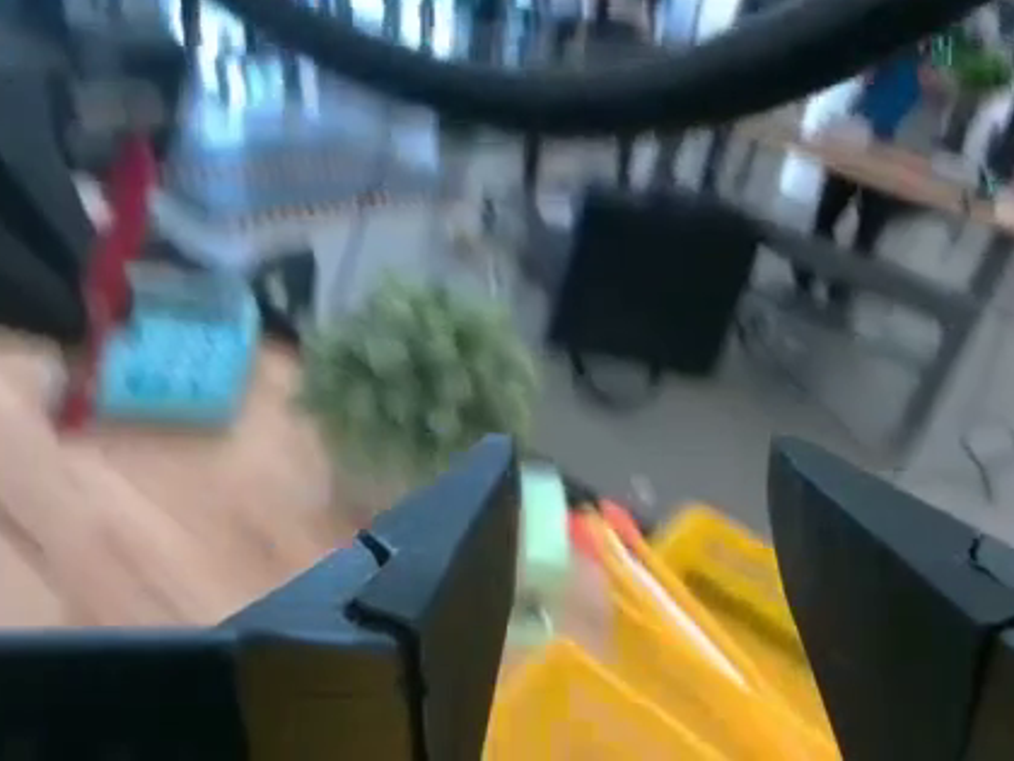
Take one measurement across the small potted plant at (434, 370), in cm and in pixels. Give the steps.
True span ≈ 12.5 cm
Endpoints: (319, 431), (514, 329)
Apparent span = √((514 − 319)² + (431 − 329)²) = 220 px
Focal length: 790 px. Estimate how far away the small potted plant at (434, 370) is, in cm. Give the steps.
Distance = focal length × true span / apparent span = 790 × 12.5 / 220 = 44.9 cm
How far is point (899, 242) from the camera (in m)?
2.49
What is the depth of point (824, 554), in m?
0.09
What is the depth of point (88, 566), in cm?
40.3
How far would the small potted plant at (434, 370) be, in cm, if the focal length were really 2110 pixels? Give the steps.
Distance = focal length × true span / apparent span = 2110 × 12.5 / 220 = 119.9 cm
